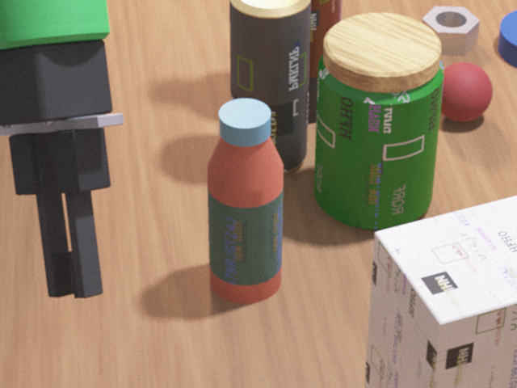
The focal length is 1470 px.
Q1. Which is at less depth: pixel (308,115) or pixel (5,346)?
A1. pixel (5,346)

Q2. Which is at less depth: the ball seen at (465,91) or the bottle seen at (245,205)?
A2. bottle

Q3. Which is at less depth: the nut seen at (453,28) or the jar seen at (377,120)?
A3. jar

Q4. Which is at less depth: pixel (348,77) or pixel (166,136)?
A4. pixel (348,77)

Q5. Which is at less depth: pixel (53,206) or pixel (3,216)?
A5. pixel (53,206)

Q6. Pixel (332,16) — depth, in m?
A6. 1.021

Q7. What's the spatial distance between the ball seen at (465,91) and the bottle seen at (245,205), in m?
A7. 0.245

Q8. Checking: how far is the jar seen at (377,120) from pixel (5,346), in m?
A8. 0.265

